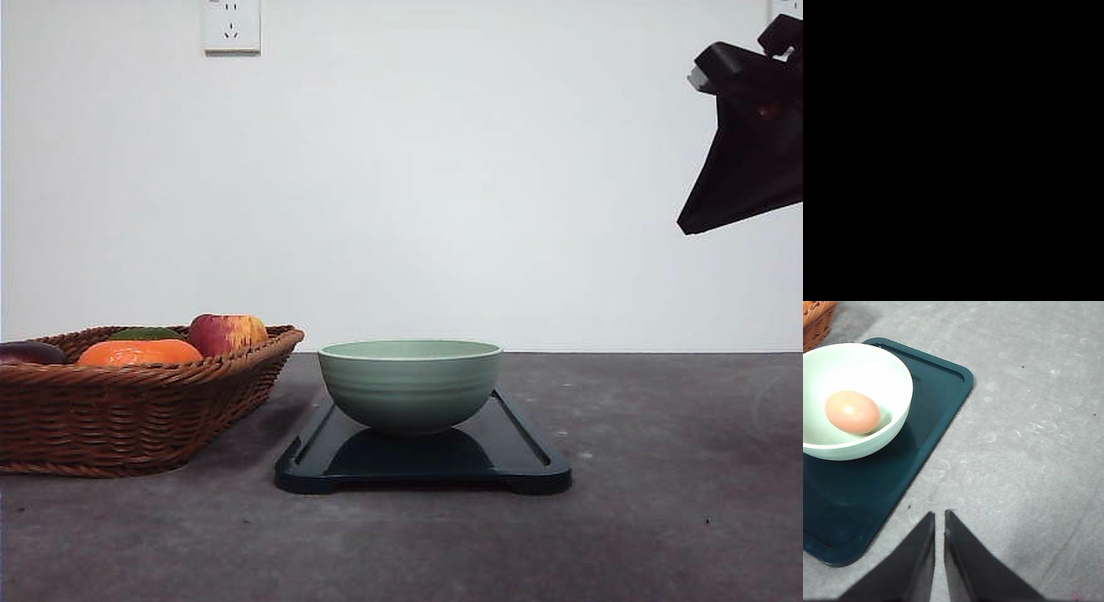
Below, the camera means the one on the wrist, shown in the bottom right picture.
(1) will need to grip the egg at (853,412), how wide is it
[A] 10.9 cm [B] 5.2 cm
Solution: B
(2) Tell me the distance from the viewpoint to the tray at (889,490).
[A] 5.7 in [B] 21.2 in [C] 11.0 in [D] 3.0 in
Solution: C
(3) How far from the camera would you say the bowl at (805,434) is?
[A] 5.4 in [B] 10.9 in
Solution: B
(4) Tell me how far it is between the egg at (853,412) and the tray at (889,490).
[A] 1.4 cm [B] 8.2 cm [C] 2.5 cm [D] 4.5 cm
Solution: B
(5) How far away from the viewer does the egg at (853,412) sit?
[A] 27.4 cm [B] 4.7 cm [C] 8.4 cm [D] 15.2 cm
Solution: A
